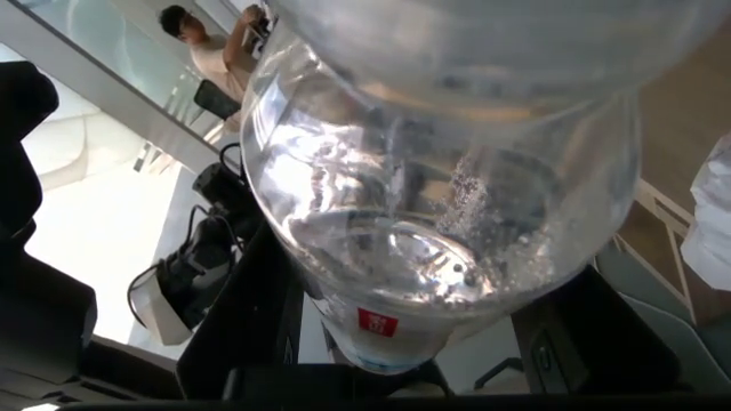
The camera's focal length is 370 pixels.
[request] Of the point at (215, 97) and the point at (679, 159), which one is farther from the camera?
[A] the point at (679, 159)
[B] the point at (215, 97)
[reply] [B]
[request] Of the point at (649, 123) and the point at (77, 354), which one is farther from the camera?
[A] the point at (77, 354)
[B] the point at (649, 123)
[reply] [B]
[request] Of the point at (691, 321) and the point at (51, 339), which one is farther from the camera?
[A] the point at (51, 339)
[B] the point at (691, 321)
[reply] [B]
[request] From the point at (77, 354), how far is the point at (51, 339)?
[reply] 2.0 centimeters.
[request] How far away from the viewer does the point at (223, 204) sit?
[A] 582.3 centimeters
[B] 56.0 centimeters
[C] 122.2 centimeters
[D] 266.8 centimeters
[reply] [B]
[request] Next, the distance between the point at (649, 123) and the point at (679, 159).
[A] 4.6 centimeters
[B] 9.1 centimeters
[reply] [B]
